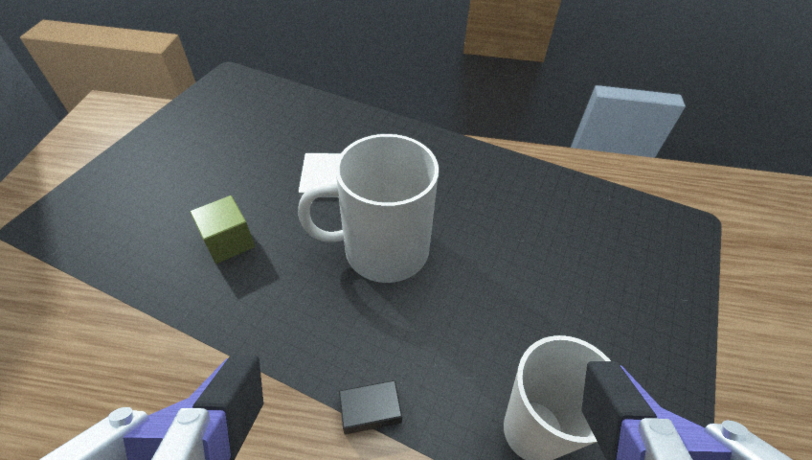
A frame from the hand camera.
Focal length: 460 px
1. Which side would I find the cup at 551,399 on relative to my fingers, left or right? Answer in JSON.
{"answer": "right"}
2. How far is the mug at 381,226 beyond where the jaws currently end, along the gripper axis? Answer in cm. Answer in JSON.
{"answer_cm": 25}
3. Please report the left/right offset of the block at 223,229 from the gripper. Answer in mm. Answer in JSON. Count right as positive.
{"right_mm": -180}
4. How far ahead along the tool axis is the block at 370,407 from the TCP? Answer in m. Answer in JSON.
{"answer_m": 0.18}
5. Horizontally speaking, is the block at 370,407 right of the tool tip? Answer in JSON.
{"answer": false}
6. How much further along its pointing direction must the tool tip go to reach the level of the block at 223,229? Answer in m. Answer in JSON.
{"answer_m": 0.29}
